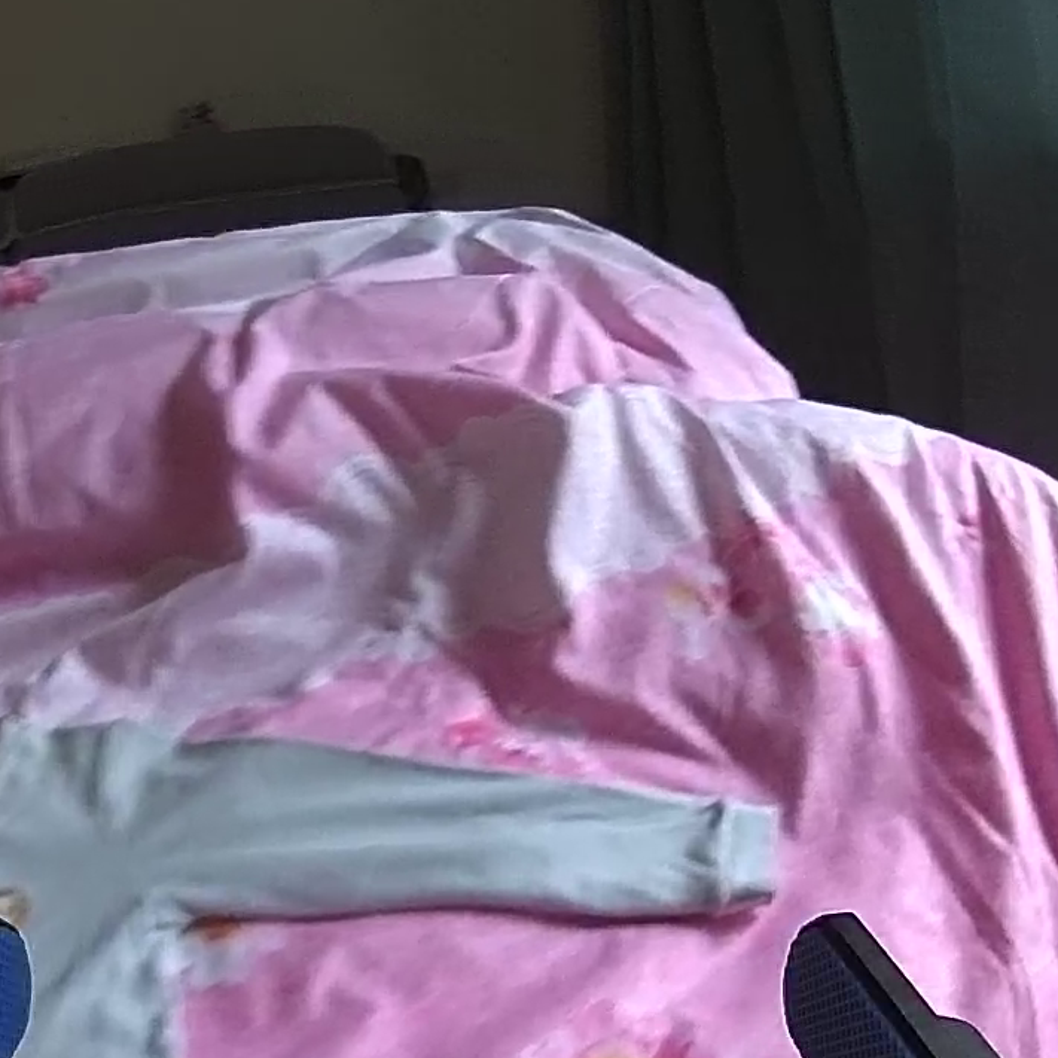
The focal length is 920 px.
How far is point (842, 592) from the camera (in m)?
0.49
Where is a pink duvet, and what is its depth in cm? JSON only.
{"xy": [430, 485], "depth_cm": 54.4}
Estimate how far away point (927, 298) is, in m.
1.33
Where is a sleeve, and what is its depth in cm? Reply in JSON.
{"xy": [264, 828], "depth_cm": 43.2}
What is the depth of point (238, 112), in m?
2.01
